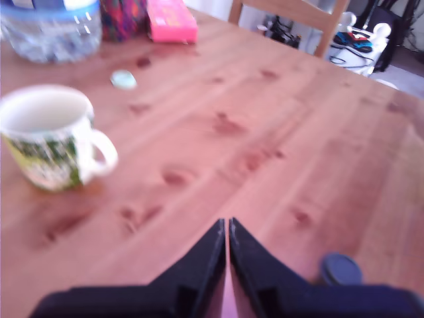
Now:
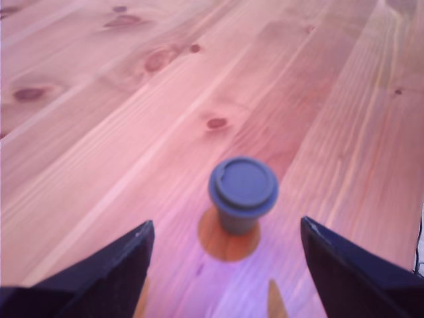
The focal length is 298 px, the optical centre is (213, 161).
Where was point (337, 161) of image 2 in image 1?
[387, 258]
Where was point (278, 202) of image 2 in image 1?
hidden
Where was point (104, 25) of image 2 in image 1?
[212, 127]
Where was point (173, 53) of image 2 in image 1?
[264, 157]
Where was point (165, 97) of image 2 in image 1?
[264, 192]
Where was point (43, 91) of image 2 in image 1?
[181, 176]
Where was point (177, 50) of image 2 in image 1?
[266, 154]
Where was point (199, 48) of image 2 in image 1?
[282, 155]
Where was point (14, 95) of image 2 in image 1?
[162, 176]
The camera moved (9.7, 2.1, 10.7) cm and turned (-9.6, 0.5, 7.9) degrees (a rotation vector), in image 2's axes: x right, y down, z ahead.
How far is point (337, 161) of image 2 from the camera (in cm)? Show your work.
Same point in image 1: (387, 258)
Lens distortion: small
With the camera's turn undone = (387, 258) rotated by (9.6, -0.5, -7.9) degrees = (386, 182)
Parallax in x = 386 - 337 = 49 px
Pixels from centre = 386 - 213 = 173 px
Depth = (focal length · move right - pixels from centre · move ahead) / parallax = (298 · 9.7 - 173 · 10.7) / 49 = (2890.6 - 1851.1) / 49 = 1039.5 / 49 = 21.2 cm
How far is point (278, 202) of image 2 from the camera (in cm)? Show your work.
Same point in image 1: hidden, so can't triangulate
Estimated depth ≈ 19.3 cm
